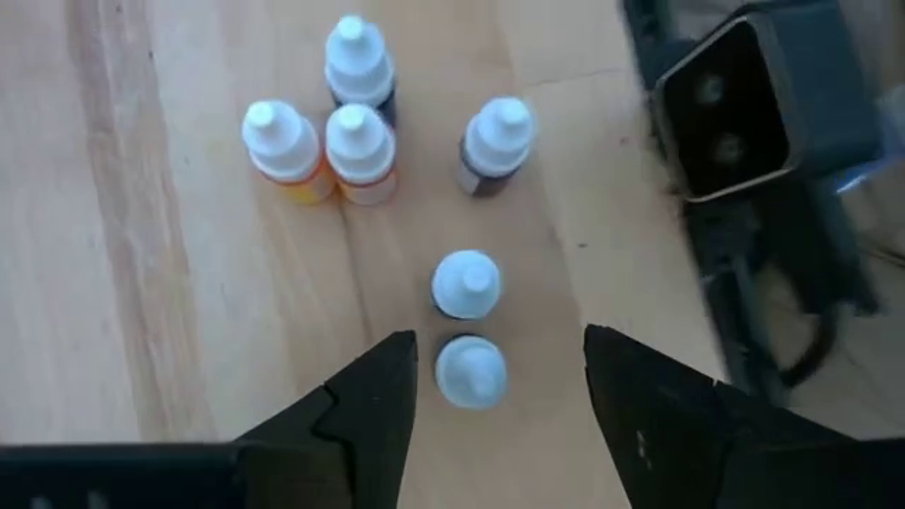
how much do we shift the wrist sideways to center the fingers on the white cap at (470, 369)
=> left: 0.7 cm
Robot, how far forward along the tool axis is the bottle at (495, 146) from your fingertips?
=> 2.0 cm
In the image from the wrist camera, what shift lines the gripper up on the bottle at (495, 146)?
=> left: 0.0 cm and up: 4.3 cm
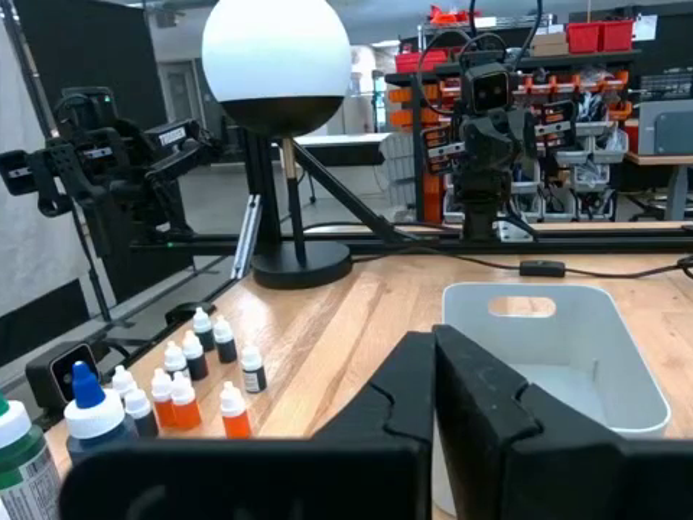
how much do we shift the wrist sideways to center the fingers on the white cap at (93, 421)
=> left: 17.0 cm
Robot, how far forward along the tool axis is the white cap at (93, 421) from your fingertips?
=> 11.0 cm
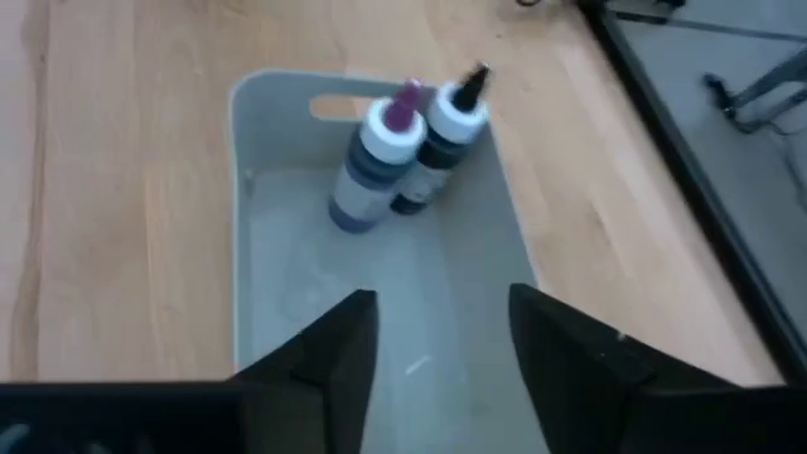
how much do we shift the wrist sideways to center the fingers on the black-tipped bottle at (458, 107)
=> right: 1.4 cm
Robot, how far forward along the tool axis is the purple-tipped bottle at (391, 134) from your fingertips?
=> 9.4 cm
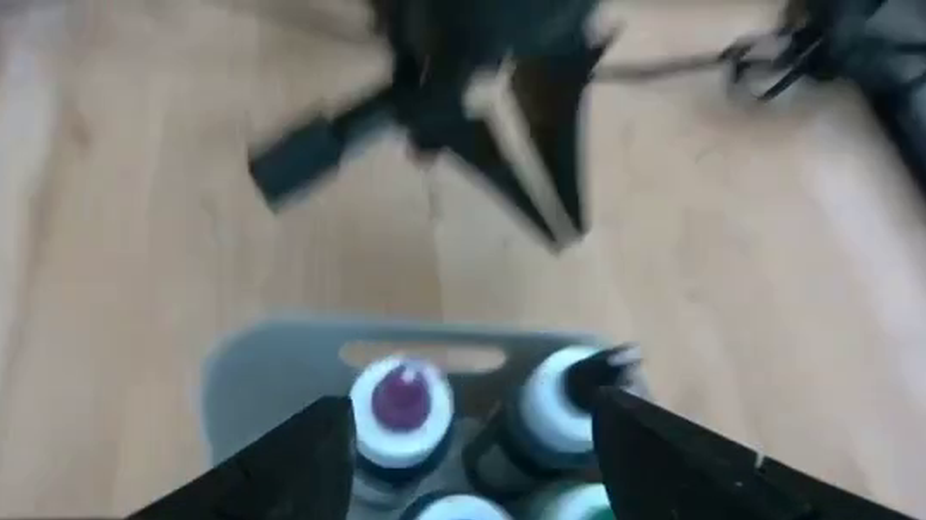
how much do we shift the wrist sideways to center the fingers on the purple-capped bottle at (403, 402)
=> left: 1.5 cm
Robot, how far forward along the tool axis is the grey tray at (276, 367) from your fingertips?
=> 7.2 cm
